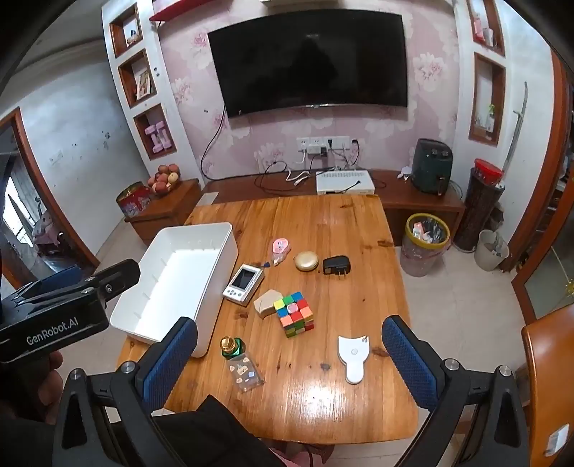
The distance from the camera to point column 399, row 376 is 31.3 cm.
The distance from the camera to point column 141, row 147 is 126.4 cm.
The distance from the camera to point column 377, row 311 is 41.2 cm.
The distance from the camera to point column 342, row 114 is 113.6 cm.
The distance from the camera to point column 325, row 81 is 95.4 cm.
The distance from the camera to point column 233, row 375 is 33.6 cm.
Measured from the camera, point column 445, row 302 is 104.4 cm away.
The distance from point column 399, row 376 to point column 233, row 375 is 29.4 cm.
